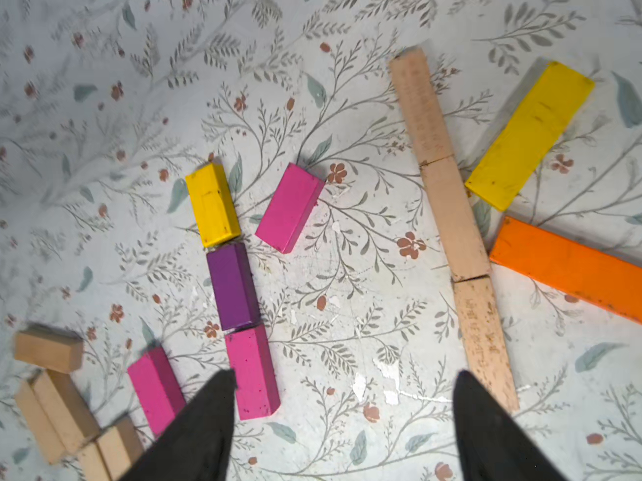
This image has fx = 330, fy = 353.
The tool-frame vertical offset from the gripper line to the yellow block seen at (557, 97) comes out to 5.0 cm up.
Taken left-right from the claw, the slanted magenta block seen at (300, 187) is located 3.7 cm left.
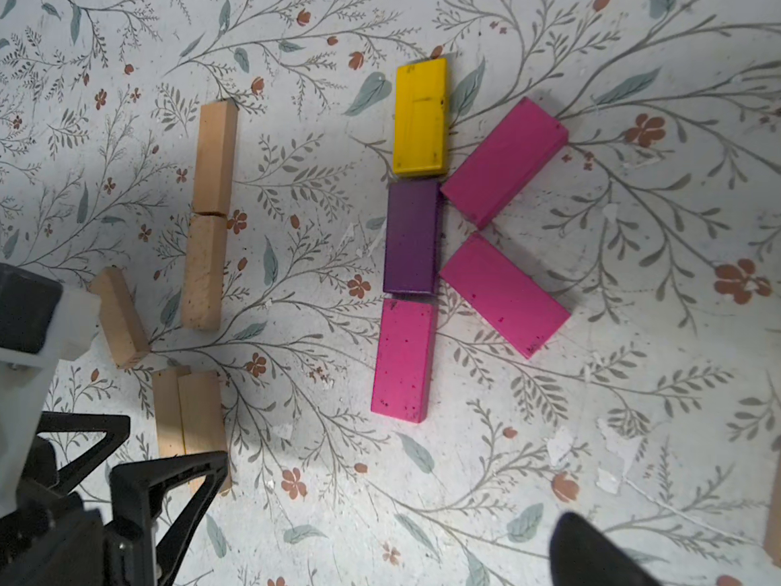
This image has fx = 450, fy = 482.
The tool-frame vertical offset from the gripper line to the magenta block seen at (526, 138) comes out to 4.5 cm up.
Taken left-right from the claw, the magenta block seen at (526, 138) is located 9.9 cm right.
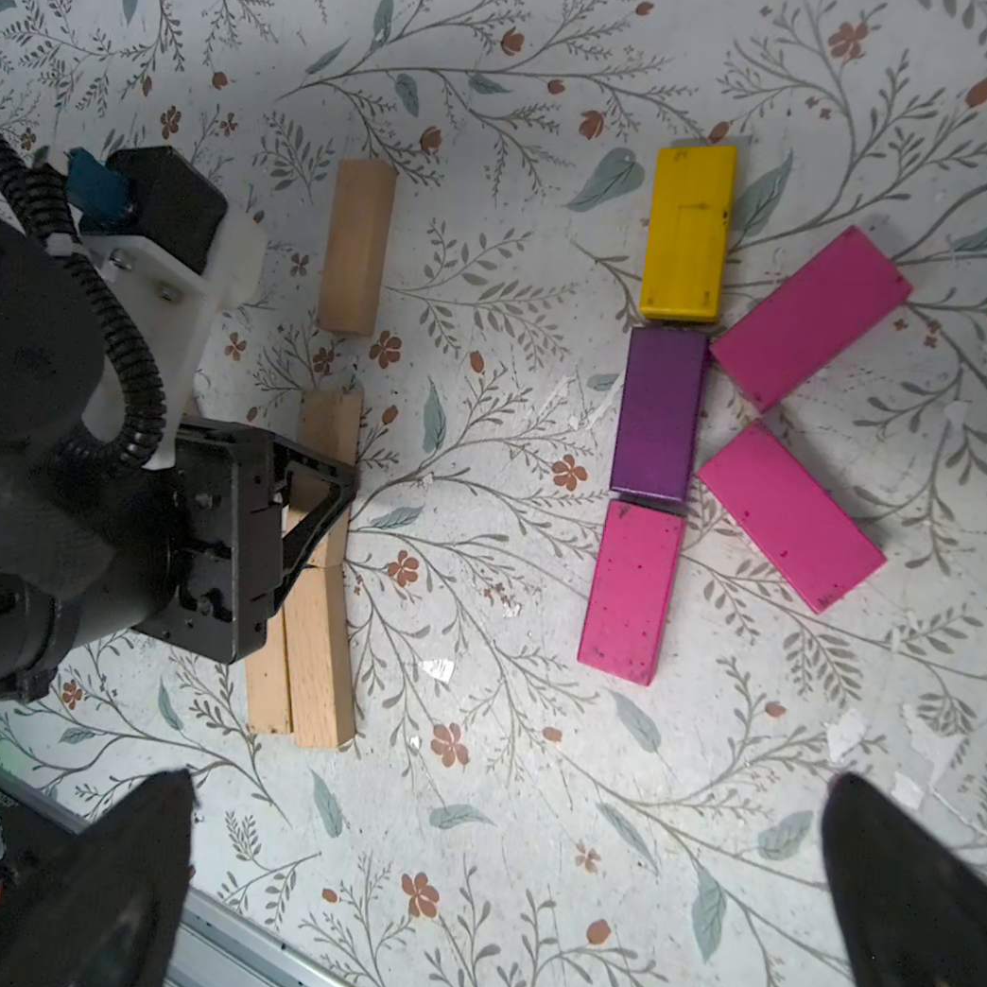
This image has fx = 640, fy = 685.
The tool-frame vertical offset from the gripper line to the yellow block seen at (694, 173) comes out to 6.7 cm up.
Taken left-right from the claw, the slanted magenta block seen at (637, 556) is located 4.6 cm right.
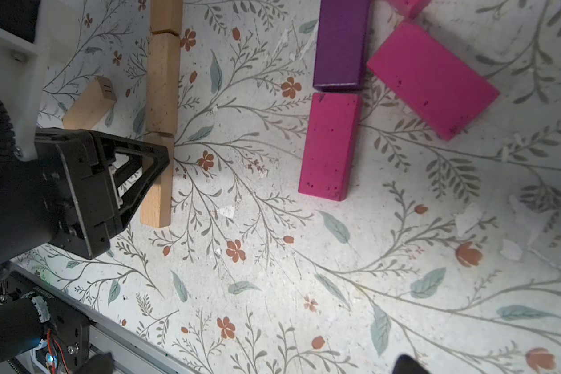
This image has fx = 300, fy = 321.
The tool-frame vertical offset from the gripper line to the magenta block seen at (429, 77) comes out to 7.2 cm up.
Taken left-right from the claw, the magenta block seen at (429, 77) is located 9.0 cm right.
